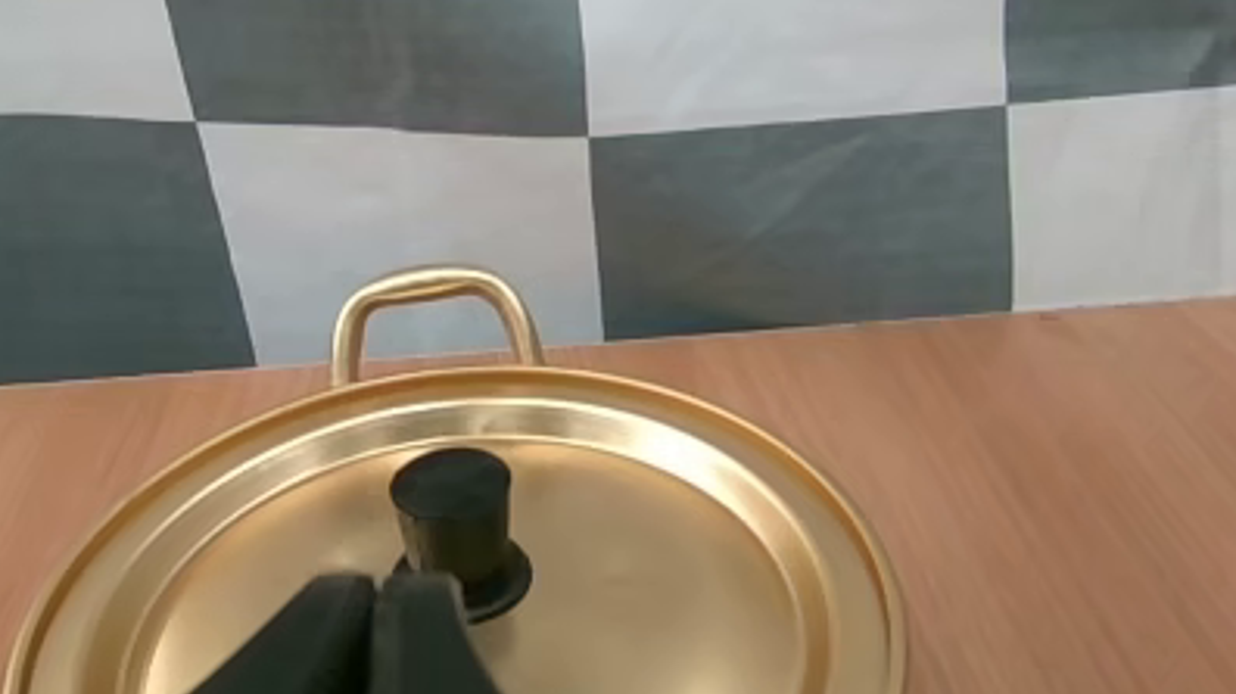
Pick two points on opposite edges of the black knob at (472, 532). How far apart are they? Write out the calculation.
Physical size ≈ 2.0 cm
Edge pixels: (406, 548), (509, 524)
Size in the image = √((509 - 406)² + (548 - 524)²) = 106 px
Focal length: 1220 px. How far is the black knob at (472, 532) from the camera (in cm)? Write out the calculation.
Distance from the camera = focal length · physical size / size in the image = 1220 · 2.0 / 106 = 23.0 cm
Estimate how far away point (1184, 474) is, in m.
0.367
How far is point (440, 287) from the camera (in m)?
0.325
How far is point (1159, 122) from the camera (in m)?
0.448
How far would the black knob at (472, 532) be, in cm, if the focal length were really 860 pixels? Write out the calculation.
Distance from the camera = focal length · physical size / size in the image = 860 · 2.0 / 106 = 16.2 cm
